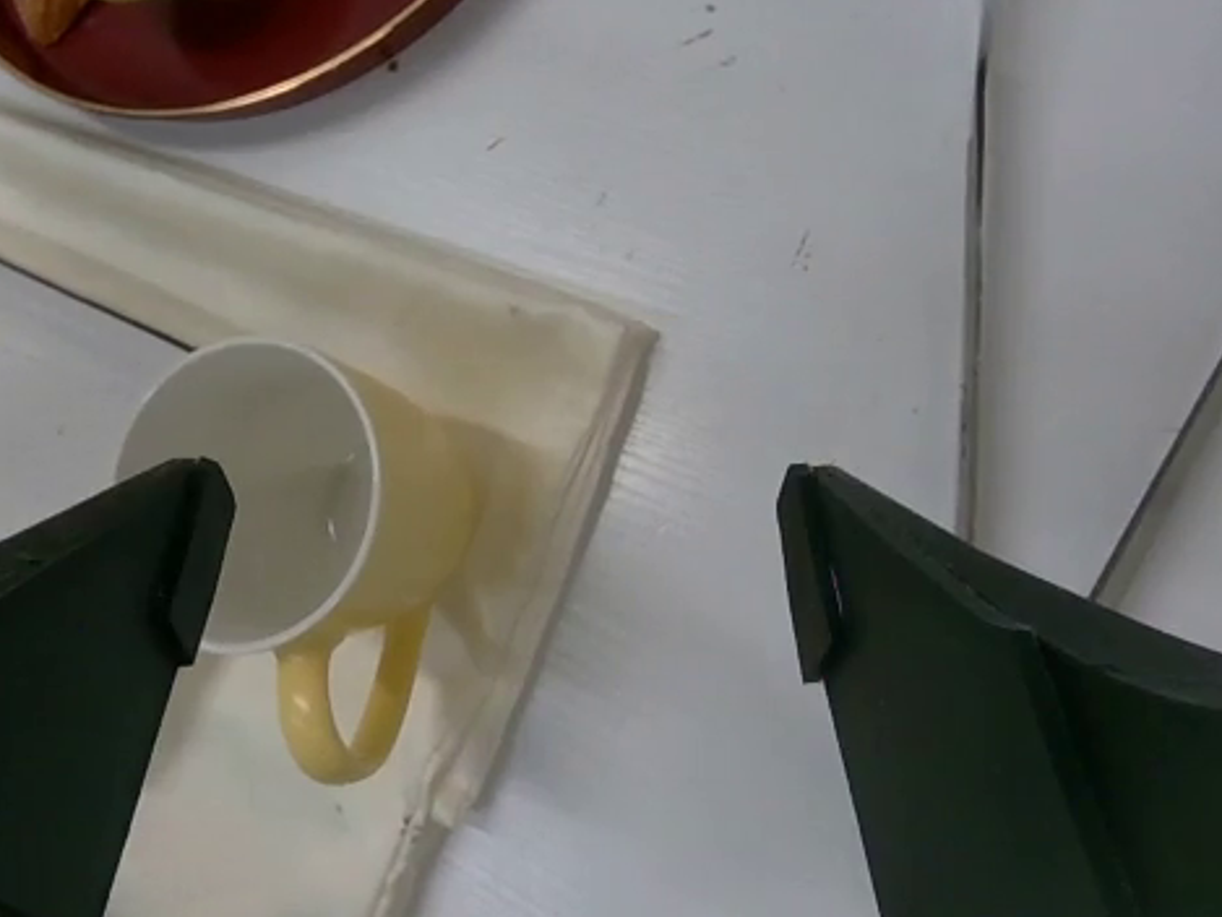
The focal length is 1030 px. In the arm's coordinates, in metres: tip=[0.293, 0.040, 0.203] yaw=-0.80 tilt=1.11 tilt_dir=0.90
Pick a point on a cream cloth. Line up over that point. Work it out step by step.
Cream cloth: pixel (264, 876)
Where the gripper would land: (684, 542)
Offset right in the image: about -0.140 m
Offset up in the image: about -0.107 m
Image right, in the arm's axes = (cos(yaw), sin(yaw)) = (cos(-0.80), sin(-0.80)) = (0.697, -0.717)
Image up, in the arm's axes = (-sin(yaw), cos(yaw)) = (0.717, 0.697)
Move = offset right * image right + offset up * image up = -0.140 * (0.697, -0.717) + (-0.107) * (0.717, 0.697) = (-0.174, 0.026) m
New position = tip + move = (0.293, 0.040) + (-0.174, 0.026) = (0.119, 0.066) m
Distance to move = sqrt((-0.174)^2 + 0.026^2) = 0.176 m
Already lined up (within 0.02 m)? 0.176 >= 0.02, so no
